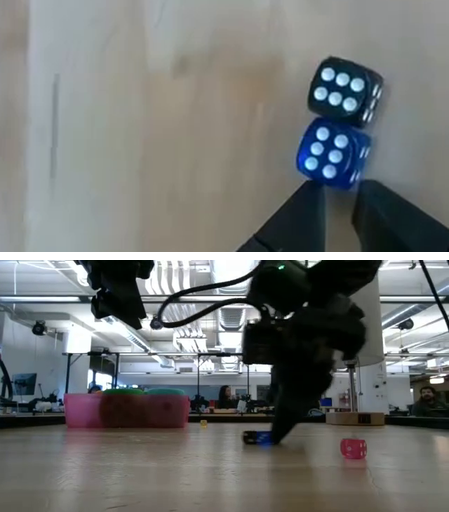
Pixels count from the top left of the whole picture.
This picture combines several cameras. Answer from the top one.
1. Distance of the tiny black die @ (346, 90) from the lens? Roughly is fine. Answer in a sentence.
I'd estimate 101 millimeters.
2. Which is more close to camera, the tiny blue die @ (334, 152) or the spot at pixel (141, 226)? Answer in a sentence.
The tiny blue die @ (334, 152) is in front.
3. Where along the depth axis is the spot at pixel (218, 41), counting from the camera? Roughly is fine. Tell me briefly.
Close to 126 millimeters.
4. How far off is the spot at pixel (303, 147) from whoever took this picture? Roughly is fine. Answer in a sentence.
It's about 105 millimeters away.
